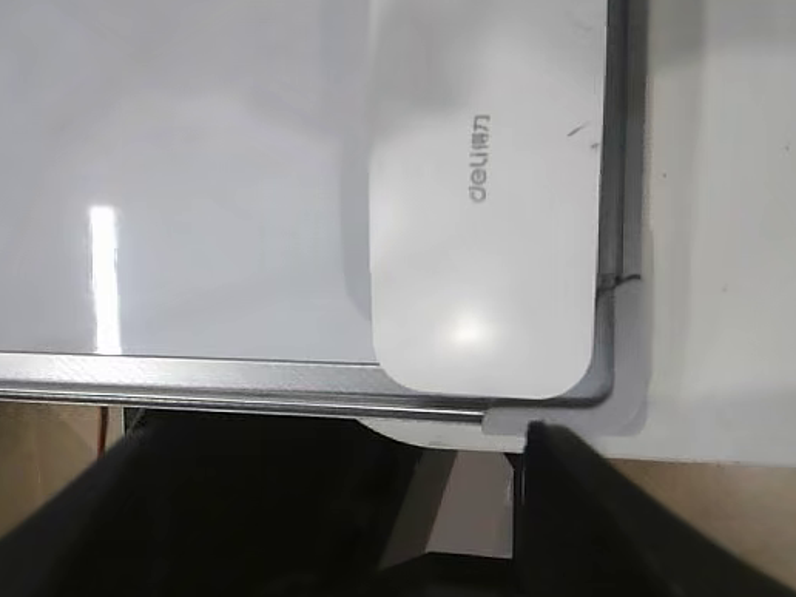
which direction should the robot hand go, and how much, to face the eraser near (486, 195) straight on 4.1 centimetres to the right and 2.0 centimetres up, then it's aligned.
Tell me whether the board near (84, 162) sits left of the fingers. Yes or no? Yes
Tell me how much farther the gripper must advance to line up with the board near (84, 162). 16.9 centimetres from the fingertips.
